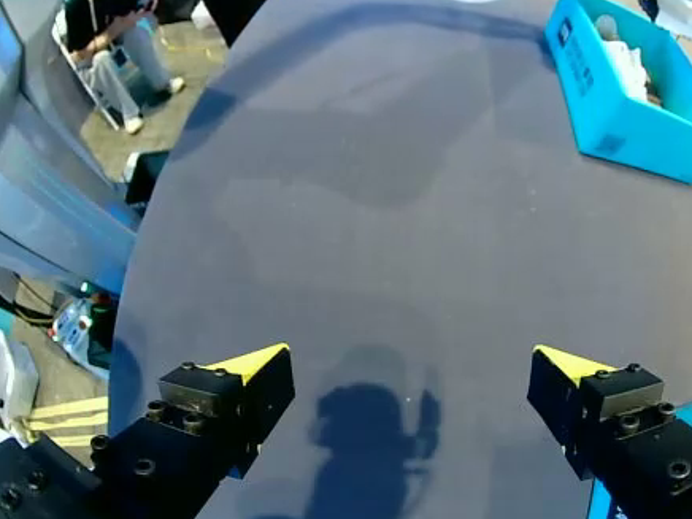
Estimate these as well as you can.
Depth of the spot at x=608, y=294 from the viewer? 33.6 cm
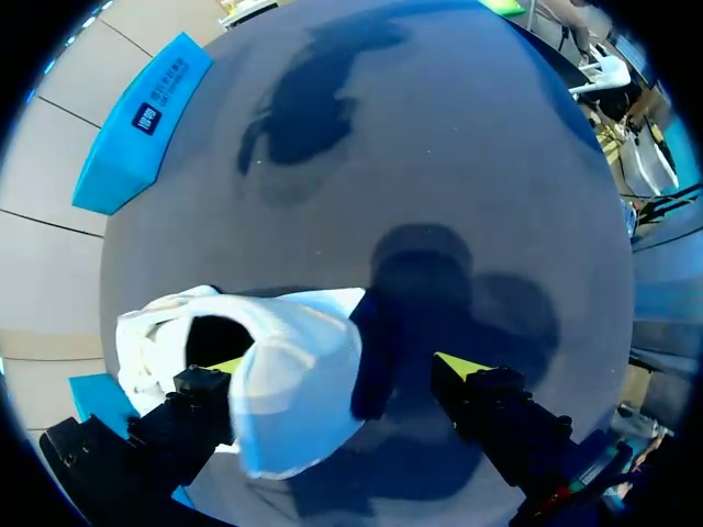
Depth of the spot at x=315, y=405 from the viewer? 6.7 cm
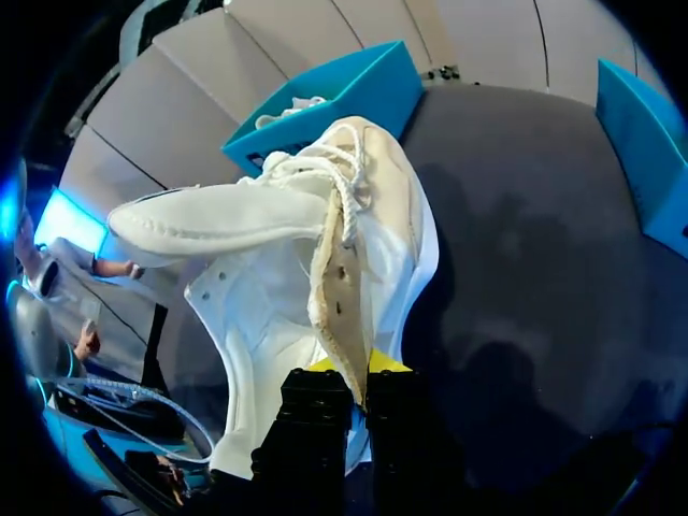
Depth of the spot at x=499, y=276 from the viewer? 19.6 cm
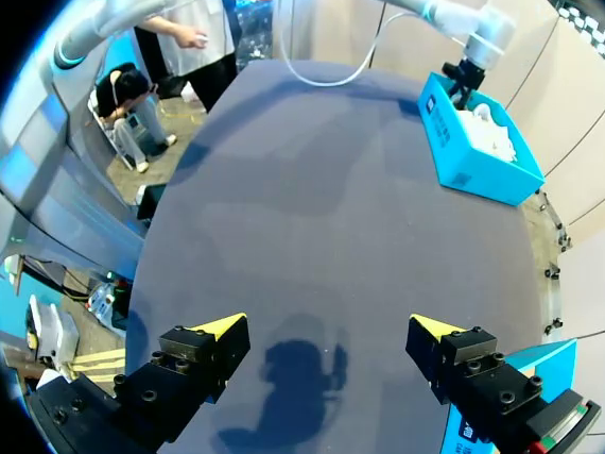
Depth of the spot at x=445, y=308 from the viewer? 33.1 cm
